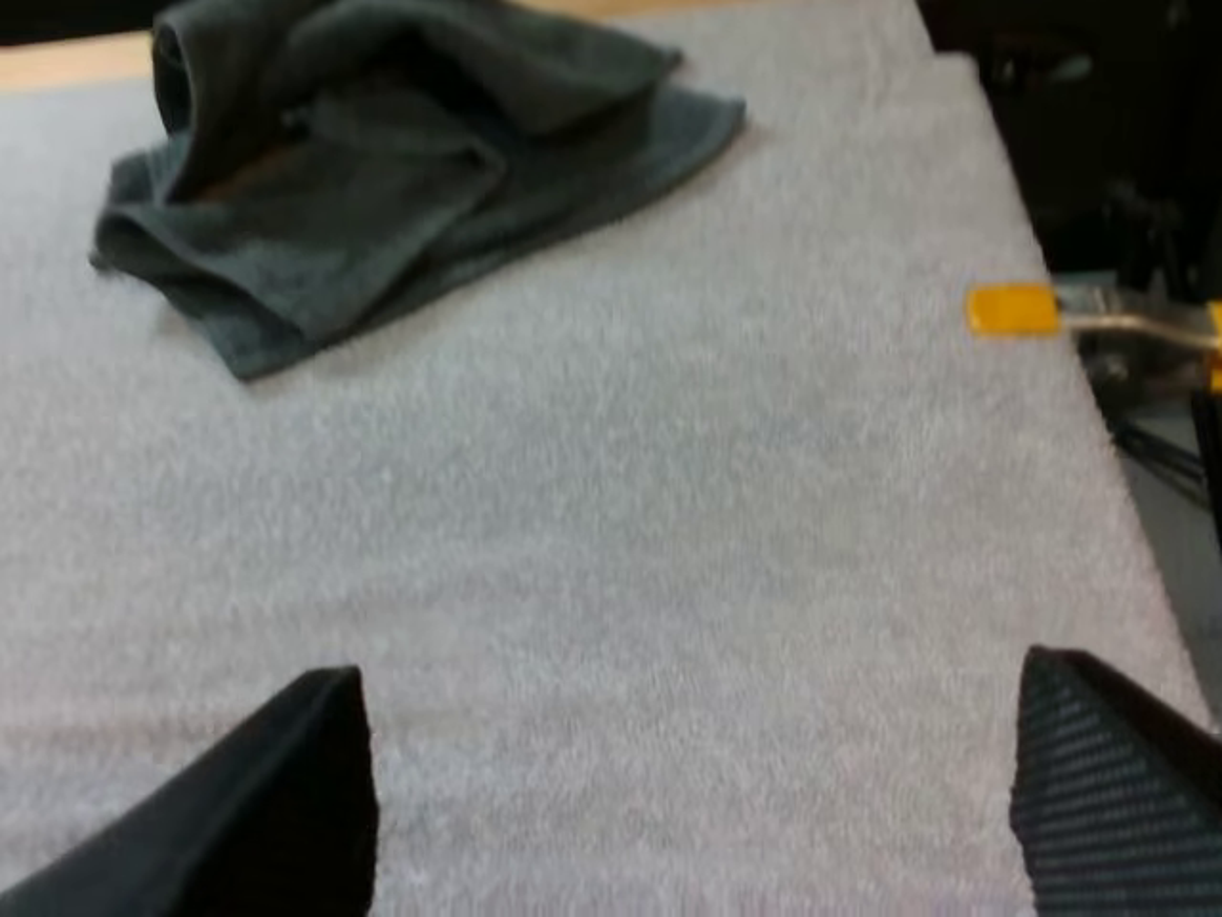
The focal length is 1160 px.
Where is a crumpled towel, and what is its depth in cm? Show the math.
Pixel: (382, 155)
Endpoints: (107, 190), (673, 190)
Span in the image = 673 - 107 = 566 px
Actual span ~ 25.6 cm
Distance = focal length * actual span / span in the image = 1160 * 25.6 / 566 = 52.5 cm
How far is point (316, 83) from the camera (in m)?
0.54
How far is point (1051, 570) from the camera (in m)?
0.38
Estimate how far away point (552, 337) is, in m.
0.48
